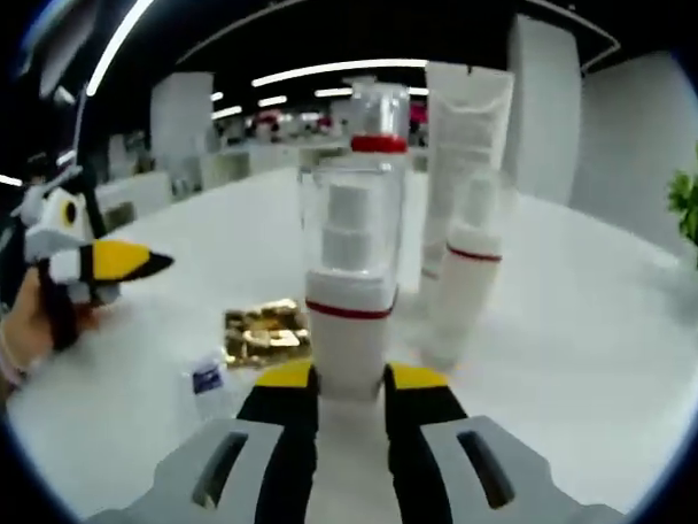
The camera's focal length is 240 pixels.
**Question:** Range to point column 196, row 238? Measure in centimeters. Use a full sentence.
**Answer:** Point column 196, row 238 sits 33.2 centimeters from the camera.

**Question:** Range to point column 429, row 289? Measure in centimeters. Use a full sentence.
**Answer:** Point column 429, row 289 sits 18.0 centimeters from the camera.

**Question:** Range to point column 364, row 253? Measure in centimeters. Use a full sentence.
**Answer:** Point column 364, row 253 sits 7.7 centimeters from the camera.

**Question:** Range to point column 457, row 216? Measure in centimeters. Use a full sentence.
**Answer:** Point column 457, row 216 sits 10.5 centimeters from the camera.

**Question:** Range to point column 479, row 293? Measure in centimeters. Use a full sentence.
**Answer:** Point column 479, row 293 sits 10.8 centimeters from the camera.

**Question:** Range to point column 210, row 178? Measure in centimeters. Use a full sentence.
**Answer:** Point column 210, row 178 sits 303.8 centimeters from the camera.

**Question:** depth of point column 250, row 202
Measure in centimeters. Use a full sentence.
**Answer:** The image puts point column 250, row 202 at a depth of 49.3 centimeters.

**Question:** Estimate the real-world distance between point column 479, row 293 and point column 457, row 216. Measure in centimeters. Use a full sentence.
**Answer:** In the real scene, point column 479, row 293 and point column 457, row 216 are separated by 4.0 centimeters, point to point.

